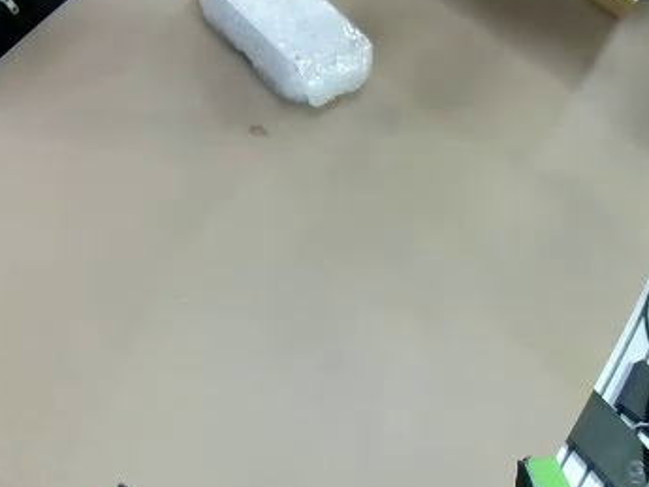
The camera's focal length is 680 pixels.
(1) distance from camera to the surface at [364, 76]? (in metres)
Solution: ~0.580 metres
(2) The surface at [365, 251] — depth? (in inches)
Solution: ~21.6 inches
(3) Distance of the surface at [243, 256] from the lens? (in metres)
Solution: ~0.532 metres
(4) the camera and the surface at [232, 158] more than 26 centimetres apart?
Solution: yes
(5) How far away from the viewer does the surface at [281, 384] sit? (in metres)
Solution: ~0.498 metres
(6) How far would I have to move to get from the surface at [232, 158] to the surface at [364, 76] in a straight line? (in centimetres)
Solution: ~13.5 centimetres
